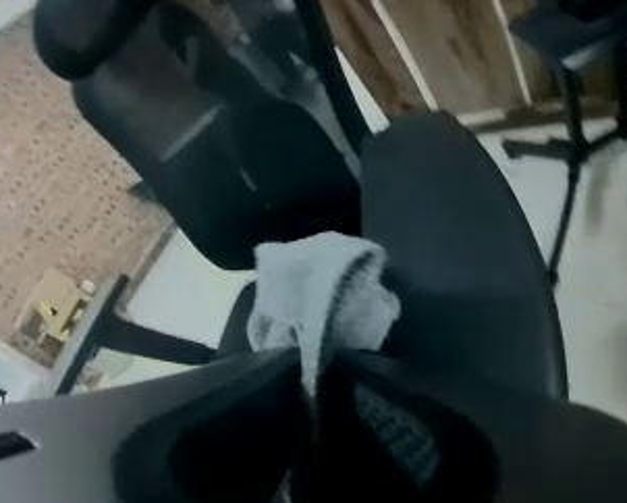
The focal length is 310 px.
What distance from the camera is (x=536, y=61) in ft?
2.498

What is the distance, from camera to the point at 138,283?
2706 millimetres

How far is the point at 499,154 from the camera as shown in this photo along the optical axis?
108.4cm

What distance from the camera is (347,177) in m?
0.458

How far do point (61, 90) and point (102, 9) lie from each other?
2829mm

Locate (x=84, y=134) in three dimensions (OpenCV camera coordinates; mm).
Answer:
(-2065, -980, 2295)

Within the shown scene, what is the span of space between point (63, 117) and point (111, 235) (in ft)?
3.778

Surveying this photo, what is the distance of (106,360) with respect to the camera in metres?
1.935

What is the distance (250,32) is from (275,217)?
0.307 metres

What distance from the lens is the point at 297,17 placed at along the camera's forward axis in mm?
320

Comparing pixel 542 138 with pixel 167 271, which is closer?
pixel 542 138

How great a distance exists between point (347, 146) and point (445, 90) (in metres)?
0.882

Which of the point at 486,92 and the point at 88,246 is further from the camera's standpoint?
the point at 88,246

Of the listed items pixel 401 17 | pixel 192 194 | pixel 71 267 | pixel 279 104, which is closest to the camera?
pixel 279 104

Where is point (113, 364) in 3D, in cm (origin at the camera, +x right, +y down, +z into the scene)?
(-137.8, 82.8, 196.2)

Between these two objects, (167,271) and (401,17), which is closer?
(401,17)

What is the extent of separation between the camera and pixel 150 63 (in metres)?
0.393

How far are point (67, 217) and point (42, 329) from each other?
95.4 cm

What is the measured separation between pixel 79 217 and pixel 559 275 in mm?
3153

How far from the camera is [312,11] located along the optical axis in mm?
312

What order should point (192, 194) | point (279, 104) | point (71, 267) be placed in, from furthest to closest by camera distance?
point (71, 267)
point (192, 194)
point (279, 104)

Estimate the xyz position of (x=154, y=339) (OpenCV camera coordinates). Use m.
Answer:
(-0.305, 0.178, 0.573)

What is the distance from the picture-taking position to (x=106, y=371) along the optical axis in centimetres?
194.6
